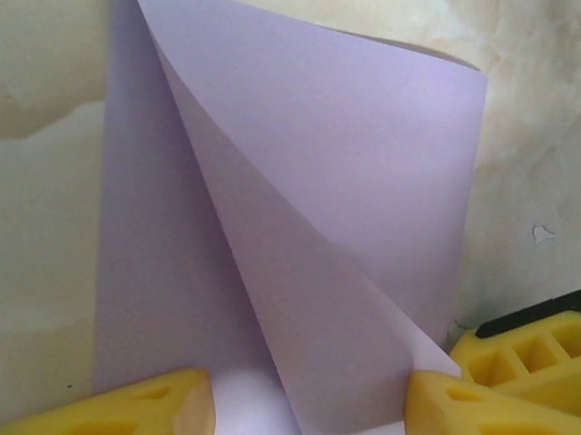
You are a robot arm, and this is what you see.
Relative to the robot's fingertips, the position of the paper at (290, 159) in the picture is higher.
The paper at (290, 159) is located 4.6 centimeters from the end effector's fingertips.
